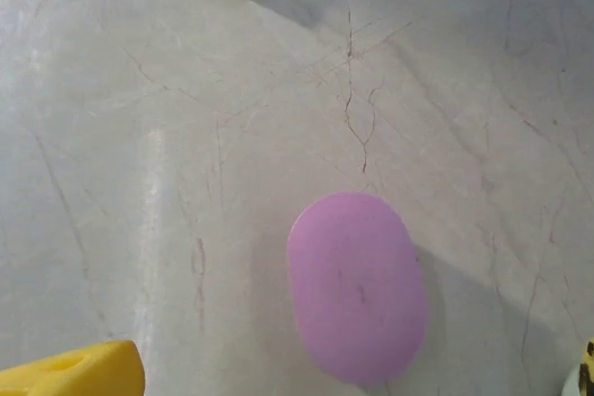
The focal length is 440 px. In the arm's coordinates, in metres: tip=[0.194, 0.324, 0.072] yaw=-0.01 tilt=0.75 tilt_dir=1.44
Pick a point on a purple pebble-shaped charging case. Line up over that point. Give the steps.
Purple pebble-shaped charging case: pixel (355, 277)
Where the gripper would land: (341, 349)
Error right in the image ≈ 0.004 m
Error up in the image ≈ 0.023 m
Image right, in the arm's axes = (cos(yaw), sin(yaw)) = (cos(-0.01), sin(-0.01)) = (1.000, -0.010)
Image up, in the arm's axes = (-sin(yaw), cos(yaw)) = (0.010, 1.000)
Move = error right × image right + error up × image up = 0.004 × (1.000, -0.010) + 0.023 × (0.010, 1.000) = (0.004, 0.023) m
Goal = tip + move = (0.194, 0.324) + (0.004, 0.023) = (0.198, 0.347) m
Length of the move = √(0.004² + 0.023²) = 0.023 m
Lined up to begin with (within 0.02 m)? 0.023 ≥ 0.02, so no
